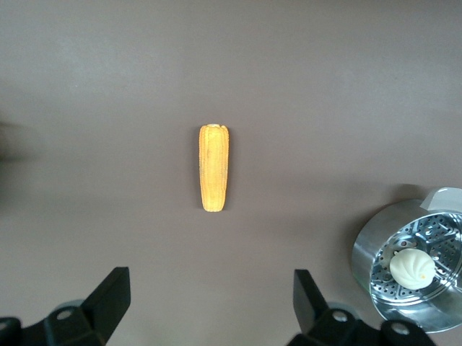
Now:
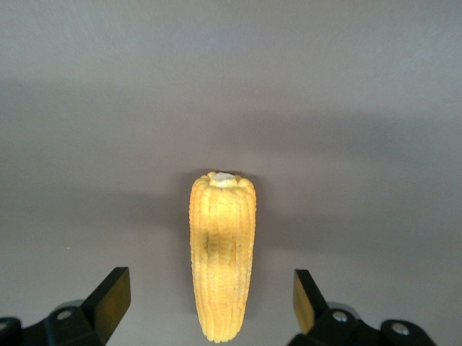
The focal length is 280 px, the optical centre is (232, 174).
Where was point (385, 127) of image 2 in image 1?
[284, 104]
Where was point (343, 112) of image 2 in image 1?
[266, 97]
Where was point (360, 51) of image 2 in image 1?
[270, 72]
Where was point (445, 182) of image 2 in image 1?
[315, 130]
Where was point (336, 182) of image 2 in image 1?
[266, 130]
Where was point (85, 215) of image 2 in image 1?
[146, 150]
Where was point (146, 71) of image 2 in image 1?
[181, 80]
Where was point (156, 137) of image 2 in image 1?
[183, 109]
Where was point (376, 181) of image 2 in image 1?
[284, 129]
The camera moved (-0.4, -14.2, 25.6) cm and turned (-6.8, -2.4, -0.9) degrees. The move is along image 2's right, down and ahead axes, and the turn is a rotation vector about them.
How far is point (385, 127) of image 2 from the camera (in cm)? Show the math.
In image 1: (284, 104)
Lens distortion: small
Without the rotation = (284, 104) rotated by (6.8, 2.4, 0.9) degrees = (300, 68)
Shift in x = 300 - 385 = -85 px
Pixels from centre = 300 - 232 = 68 px
Depth = (focal length * move right - pixels from centre * move ahead) / shift = (280 * (-0.4) - 68 * 25.6) / (-85) = (-112 - 1740.8) / (-85) = -1852.8 / (-85) = 21.8 cm
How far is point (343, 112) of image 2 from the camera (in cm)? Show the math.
In image 1: (266, 97)
Lens distortion: small
Without the rotation = (266, 97) rotated by (6.8, 2.4, 0.9) degrees = (281, 60)
Shift in x = 281 - 343 = -62 px
Pixels from centre = 281 - 232 = 49 px
Depth = (focal length * move right - pixels from centre * move ahead) / shift = (280 * (-0.4) - 49 * 25.6) / (-62) = (-112 - 1254.4) / (-62) = -1366.4 / (-62) = 22.0 cm
